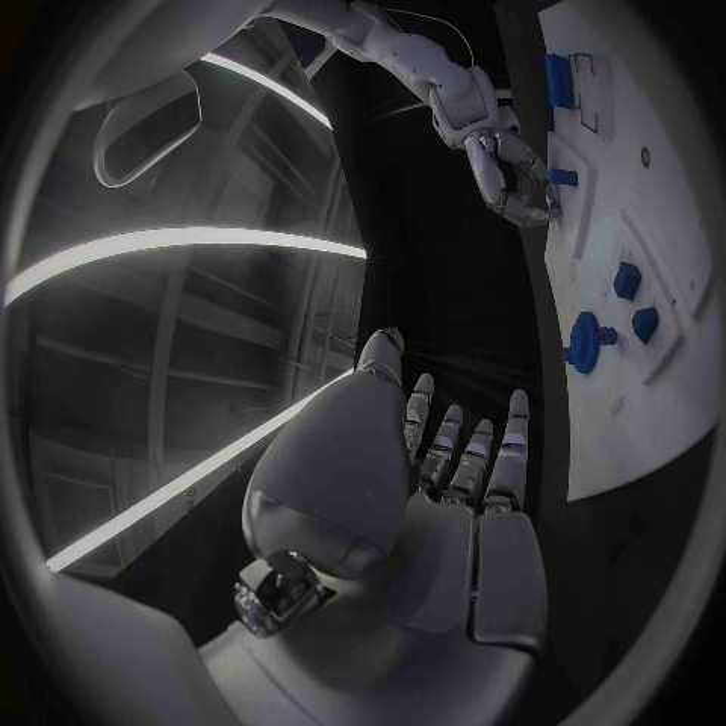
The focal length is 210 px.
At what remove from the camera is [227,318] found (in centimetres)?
181.6

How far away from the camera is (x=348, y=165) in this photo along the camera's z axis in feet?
4.407

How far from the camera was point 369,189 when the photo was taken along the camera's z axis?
1.410 metres

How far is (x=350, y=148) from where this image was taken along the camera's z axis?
48.72 inches
